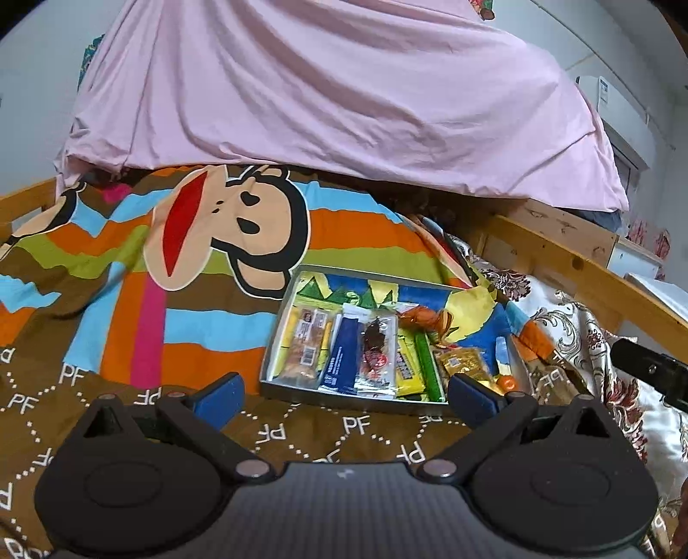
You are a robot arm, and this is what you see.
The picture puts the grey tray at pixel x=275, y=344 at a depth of 39.8 cm.
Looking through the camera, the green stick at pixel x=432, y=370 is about 39.8 cm away.
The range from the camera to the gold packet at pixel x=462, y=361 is 39.8 cm.
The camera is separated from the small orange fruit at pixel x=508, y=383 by 37.3 cm.
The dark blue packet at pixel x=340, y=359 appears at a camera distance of 39.2 cm.
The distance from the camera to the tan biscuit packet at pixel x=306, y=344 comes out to 39.1 cm.
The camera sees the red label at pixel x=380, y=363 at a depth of 39.0 cm.
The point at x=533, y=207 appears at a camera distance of 62.8 cm.
